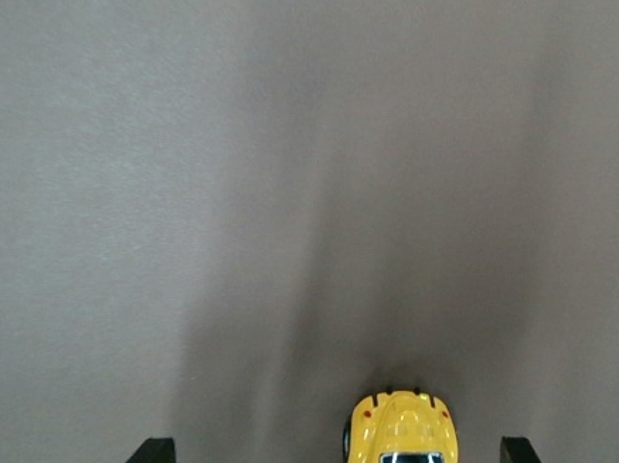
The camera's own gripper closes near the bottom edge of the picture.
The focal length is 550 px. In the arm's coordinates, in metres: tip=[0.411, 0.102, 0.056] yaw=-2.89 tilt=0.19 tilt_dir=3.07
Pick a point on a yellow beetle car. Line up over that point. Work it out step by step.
Yellow beetle car: at (400, 441)
Going straight down, the gripper lands at: (320, 368)
Offset right in the image ~ 0.026 m
Offset up in the image ~ -0.017 m
Image right, in the arm's axes = (cos(yaw), sin(yaw)) = (cos(-2.89), sin(-2.89)) = (-0.969, -0.249)
Image up, in the arm's axes = (-sin(yaw), cos(yaw)) = (0.249, -0.969)
Move = offset right * image right + offset up * image up = 0.026 * (-0.969, -0.249) + (-0.017) * (0.249, -0.969) = (-0.029, 0.010) m
New position = tip + move = (0.411, 0.102) + (-0.029, 0.010) = (0.382, 0.112) m
Length of the move = sqrt((-0.029)**2 + 0.010**2) = 0.031 m
Already lined up (within 0.02 m)? 0.031 >= 0.02, so no
